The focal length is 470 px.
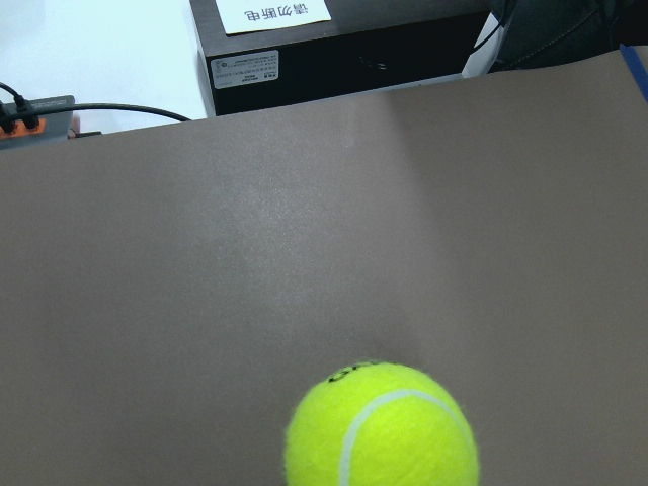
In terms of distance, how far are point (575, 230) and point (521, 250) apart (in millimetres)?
36

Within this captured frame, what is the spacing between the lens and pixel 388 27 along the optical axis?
0.355m

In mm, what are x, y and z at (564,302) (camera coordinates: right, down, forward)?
(123, 31, 239)

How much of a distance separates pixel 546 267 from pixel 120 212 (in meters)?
0.223

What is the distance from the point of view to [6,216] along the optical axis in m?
0.233

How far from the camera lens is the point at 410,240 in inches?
9.66

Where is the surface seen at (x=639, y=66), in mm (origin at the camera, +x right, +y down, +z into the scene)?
(209, -116, 307)

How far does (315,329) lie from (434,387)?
78mm

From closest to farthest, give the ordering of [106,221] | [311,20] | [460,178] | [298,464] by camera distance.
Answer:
[298,464], [106,221], [460,178], [311,20]

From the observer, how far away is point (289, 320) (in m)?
0.224

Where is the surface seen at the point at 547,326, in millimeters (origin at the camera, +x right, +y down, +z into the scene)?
(111, 43, 233)

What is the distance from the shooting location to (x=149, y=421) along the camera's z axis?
20.1 cm

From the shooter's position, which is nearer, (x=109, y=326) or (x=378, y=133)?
(x=109, y=326)

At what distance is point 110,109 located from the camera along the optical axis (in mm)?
365

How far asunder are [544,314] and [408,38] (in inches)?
9.56

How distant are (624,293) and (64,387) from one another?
0.276 metres

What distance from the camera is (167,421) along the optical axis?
0.663 feet

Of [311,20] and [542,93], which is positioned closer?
[542,93]

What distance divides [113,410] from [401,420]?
0.130 meters

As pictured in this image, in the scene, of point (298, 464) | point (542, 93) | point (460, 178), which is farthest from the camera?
point (542, 93)

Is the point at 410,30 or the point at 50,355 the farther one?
the point at 410,30

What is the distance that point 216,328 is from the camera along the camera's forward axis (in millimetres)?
219

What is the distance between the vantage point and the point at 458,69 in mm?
417
